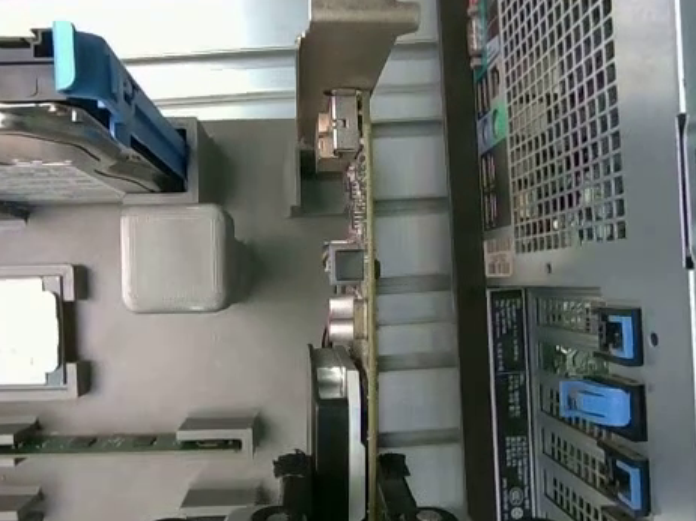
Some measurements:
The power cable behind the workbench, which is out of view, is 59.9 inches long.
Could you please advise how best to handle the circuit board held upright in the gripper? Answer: Gently, by its edges.
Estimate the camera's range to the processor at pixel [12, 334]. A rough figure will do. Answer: around 11 inches
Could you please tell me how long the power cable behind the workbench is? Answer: The power cable is 59.9 inches long.
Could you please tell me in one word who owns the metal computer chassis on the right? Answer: Unknown
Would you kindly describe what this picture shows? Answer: A gripper holds an upright circuit board between a grey fixture of computer parts on the left and a metal computer chassis with blue latches on the right.
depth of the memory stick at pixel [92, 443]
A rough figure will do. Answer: around 11 inches
